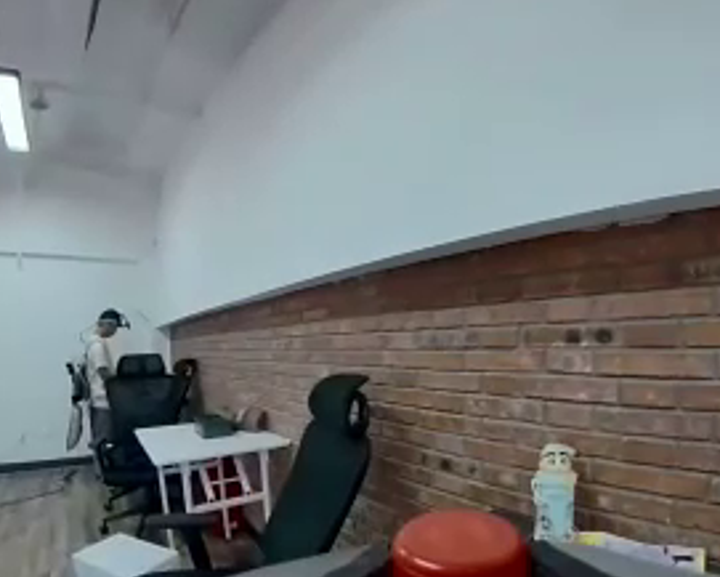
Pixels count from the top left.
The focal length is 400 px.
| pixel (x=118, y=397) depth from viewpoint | 2.69 meters |
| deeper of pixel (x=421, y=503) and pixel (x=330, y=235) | pixel (x=330, y=235) |
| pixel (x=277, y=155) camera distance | 1.83 meters |
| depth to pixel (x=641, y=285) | 0.67 meters |
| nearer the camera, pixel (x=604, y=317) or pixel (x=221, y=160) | pixel (x=604, y=317) |
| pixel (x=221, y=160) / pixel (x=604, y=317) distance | 2.47 meters |
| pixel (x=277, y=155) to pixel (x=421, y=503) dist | 1.55 meters |
